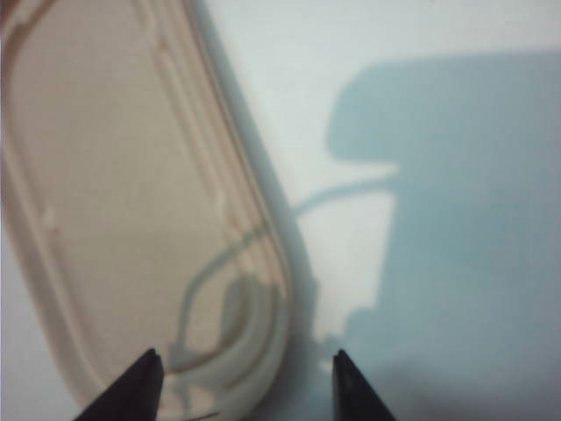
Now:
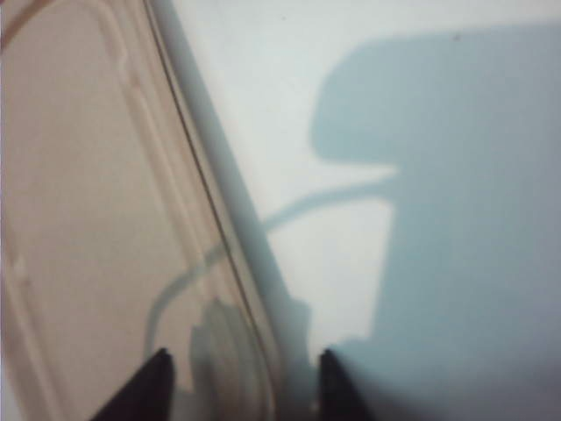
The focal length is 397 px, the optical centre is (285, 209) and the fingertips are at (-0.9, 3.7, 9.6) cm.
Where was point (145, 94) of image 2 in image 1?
[172, 56]
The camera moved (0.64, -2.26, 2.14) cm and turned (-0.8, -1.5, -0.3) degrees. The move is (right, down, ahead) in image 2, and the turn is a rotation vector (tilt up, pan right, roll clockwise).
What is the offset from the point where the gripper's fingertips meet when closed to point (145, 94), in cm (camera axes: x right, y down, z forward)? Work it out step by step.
In image 1: (172, 56)
Lens distortion: small
With the camera's turn undone = (172, 56) rotated by (0.8, 1.5, 0.3) degrees = (183, 50)
Parallax in y = 50 - 94 = -44 px
Pixels from centre = 50 - 209 = -159 px
Depth = (focal length * move down - pixels from centre * move ahead) / parallax = (397 * (-2.26) - (-159) * 2.14) / (-44) = (-897.22 - (-340.26)) / (-44) = -556.96 / (-44) = 12.7 cm
Right of the camera = (x - centre x) * depth / focal length = (145 - 285) * 12.7 / 397 = -4.5 cm
Down from the camera = (y - centre y) * depth / focal length = (94 - 209) * 12.7 / 397 = -3.7 cm
From the fingertips = (right, down, depth) - fingertips = (-4.5, -3.7, 12.7) - (-0.9, 3.7, 9.6) = (-3.6, -7.4, 3.1) cm
Between the fingers? no
